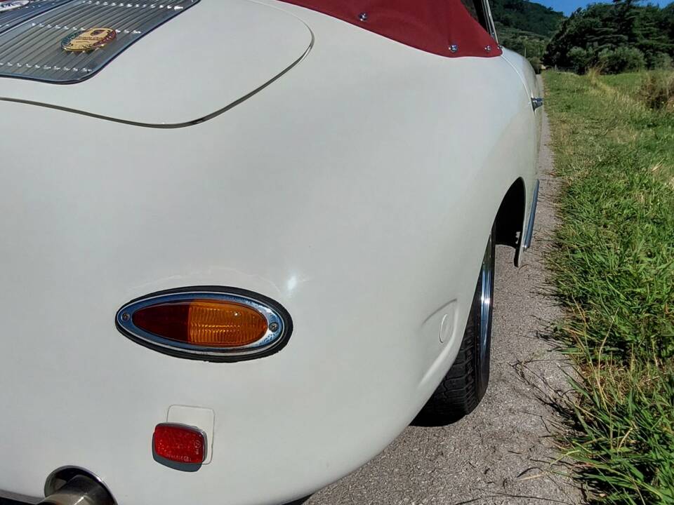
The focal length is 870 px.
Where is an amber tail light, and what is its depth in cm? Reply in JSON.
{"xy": [207, 322], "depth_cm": 80.5}
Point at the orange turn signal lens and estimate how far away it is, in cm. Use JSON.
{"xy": [203, 322], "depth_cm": 80.5}
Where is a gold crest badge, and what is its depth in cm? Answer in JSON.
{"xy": [88, 40], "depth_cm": 100.2}
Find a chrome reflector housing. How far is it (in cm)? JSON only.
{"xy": [206, 352], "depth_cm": 80.5}
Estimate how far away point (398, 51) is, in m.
1.127
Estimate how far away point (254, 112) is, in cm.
93.1
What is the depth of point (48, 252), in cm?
82.1
